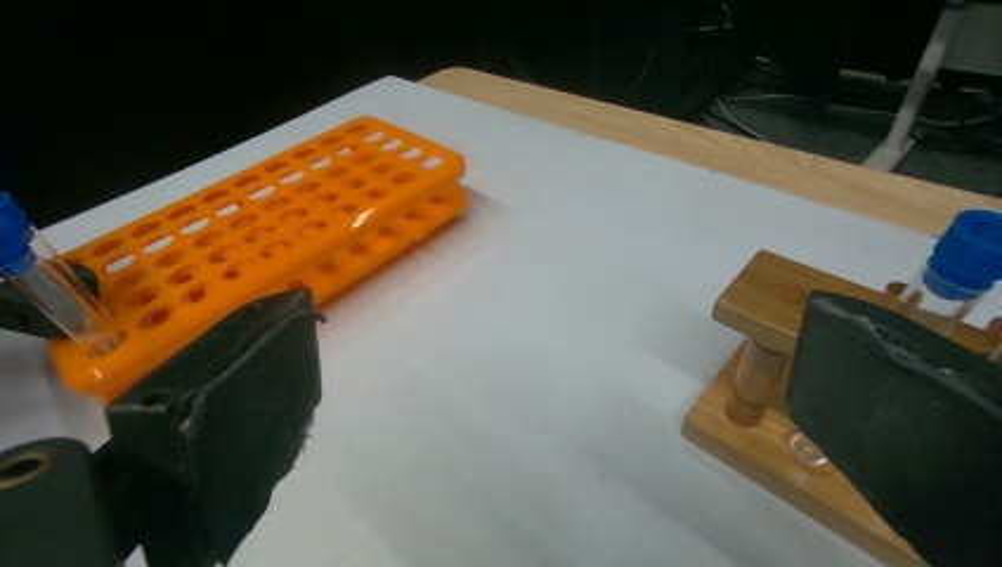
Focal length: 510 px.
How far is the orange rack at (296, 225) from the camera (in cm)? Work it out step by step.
True size ≈ 24.1 cm
Opposite edges: (51, 344), (458, 155)
Size in the image = √((458 − 51)² + (344 − 155)²) = 449 px
Distance from the camera = focal length × true size / size in the image = 510 × 24.1 / 449 = 27.4 cm
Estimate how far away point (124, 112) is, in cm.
90.1
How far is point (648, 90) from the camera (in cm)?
151.4
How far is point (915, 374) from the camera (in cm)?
6.4
